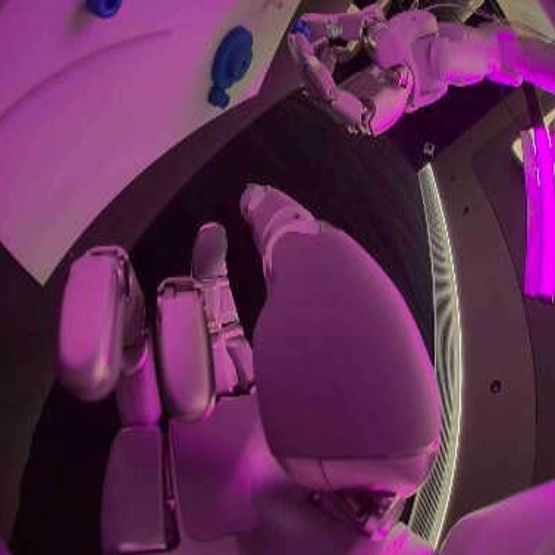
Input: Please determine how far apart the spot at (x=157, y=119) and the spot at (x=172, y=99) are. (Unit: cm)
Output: 2.0
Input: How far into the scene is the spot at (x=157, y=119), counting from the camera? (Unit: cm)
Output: 13.6
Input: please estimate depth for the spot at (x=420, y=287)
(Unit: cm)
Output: 138.7
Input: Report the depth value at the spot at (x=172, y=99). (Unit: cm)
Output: 13.6
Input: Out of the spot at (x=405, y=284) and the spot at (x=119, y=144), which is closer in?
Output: spot at (x=119, y=144)
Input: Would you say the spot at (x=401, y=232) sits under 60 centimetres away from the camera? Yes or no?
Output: No
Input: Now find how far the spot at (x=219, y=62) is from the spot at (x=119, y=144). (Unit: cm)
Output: 11.8
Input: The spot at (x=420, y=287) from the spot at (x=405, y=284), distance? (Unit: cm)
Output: 23.7
